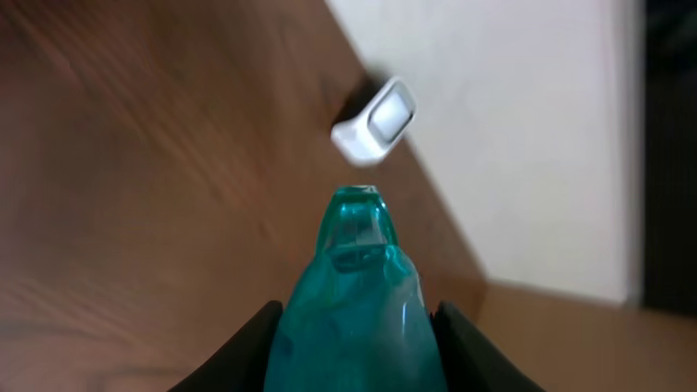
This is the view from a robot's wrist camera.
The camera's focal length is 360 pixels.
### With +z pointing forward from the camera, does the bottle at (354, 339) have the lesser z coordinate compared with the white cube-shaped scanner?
Yes.

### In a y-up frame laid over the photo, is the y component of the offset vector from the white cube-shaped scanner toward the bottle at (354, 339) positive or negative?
Negative.

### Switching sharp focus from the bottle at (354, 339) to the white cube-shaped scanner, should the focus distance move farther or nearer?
Farther.

